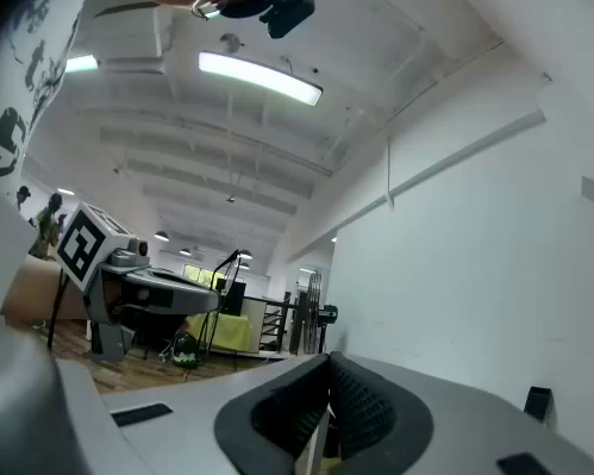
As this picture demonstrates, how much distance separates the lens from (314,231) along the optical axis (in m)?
3.294

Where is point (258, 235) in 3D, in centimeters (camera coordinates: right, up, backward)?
(-130.2, 9.0, -619.1)

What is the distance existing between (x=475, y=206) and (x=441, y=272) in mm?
453

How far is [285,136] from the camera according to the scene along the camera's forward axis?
116.55 inches

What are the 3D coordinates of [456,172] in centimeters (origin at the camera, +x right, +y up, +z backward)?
(105.9, 49.3, -92.1)

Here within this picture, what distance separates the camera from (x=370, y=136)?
7.465 feet

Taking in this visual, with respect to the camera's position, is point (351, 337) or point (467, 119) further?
point (351, 337)

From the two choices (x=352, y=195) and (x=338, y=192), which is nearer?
(x=352, y=195)

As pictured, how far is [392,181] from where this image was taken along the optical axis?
1.533 metres

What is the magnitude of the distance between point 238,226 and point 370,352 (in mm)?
5610

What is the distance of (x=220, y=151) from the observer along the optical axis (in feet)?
11.990

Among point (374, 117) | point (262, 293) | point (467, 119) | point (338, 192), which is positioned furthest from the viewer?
point (262, 293)

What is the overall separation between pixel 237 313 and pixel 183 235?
512.0 centimetres

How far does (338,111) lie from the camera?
2.271m

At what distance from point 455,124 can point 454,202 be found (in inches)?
26.43

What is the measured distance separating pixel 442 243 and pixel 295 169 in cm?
343.2

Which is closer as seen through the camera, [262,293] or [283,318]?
[283,318]

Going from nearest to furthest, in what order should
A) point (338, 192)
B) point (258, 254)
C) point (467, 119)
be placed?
point (467, 119) < point (338, 192) < point (258, 254)

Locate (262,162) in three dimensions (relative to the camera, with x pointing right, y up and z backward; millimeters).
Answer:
(-768, 1624, -3853)

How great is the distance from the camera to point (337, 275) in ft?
6.997

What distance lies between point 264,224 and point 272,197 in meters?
1.257

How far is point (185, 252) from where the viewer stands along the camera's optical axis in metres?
6.277

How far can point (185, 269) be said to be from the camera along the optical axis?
6350 millimetres
